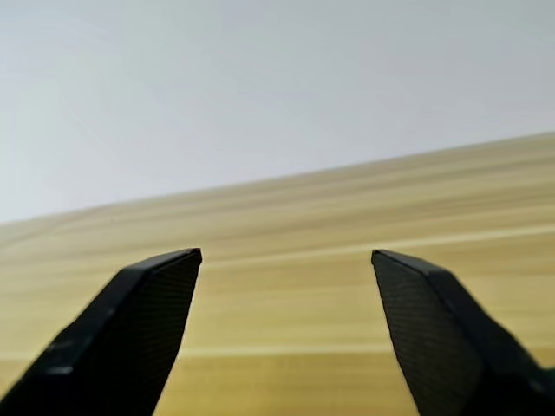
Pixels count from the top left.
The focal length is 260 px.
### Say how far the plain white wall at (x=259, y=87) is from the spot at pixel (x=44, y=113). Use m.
roughly 0.475 metres

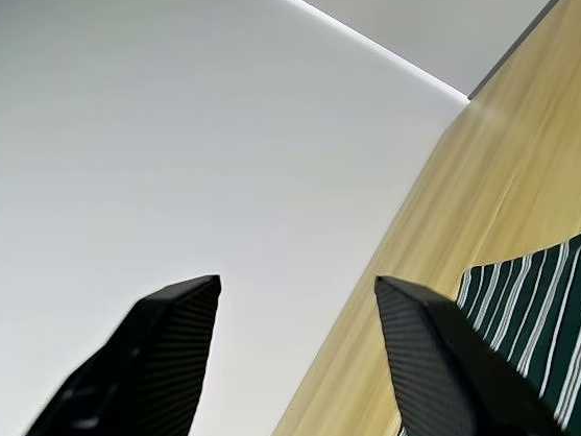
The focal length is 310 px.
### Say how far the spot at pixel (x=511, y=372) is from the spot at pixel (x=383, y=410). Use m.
roughly 0.343 metres

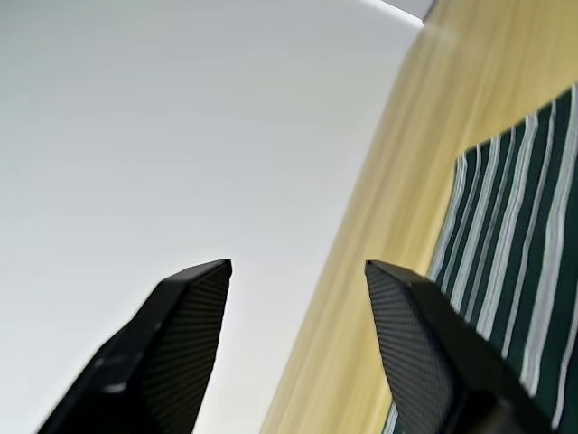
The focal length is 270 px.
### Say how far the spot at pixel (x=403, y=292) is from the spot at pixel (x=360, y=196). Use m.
roughly 0.528 metres

